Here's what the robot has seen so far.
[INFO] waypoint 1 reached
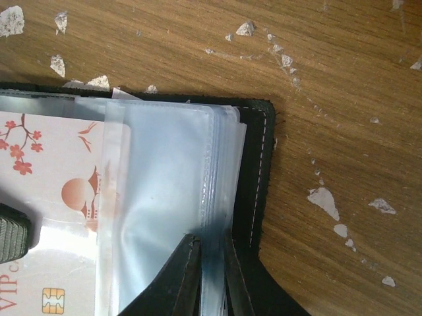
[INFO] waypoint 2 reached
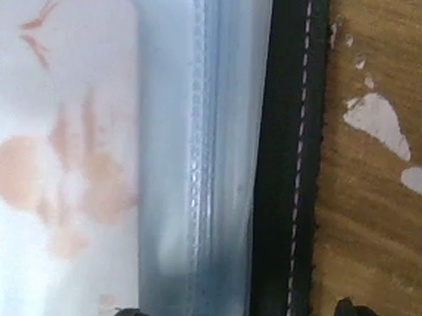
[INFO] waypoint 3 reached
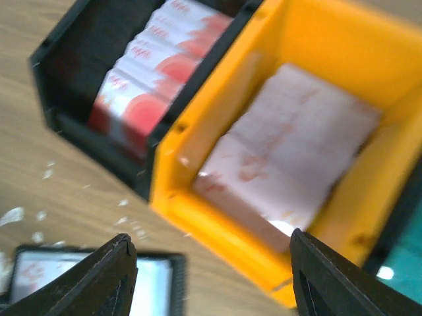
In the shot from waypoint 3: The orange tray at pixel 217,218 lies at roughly 173 mm from the camera.
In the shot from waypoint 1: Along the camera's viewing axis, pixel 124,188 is 97 mm out.
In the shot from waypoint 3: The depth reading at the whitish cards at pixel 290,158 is 196 mm.
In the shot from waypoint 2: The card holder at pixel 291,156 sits 100 mm from the camera.
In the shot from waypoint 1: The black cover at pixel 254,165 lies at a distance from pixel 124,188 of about 49 mm.
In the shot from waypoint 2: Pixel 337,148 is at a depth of 101 mm.
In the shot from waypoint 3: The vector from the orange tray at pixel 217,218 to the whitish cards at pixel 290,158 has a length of 73 mm.
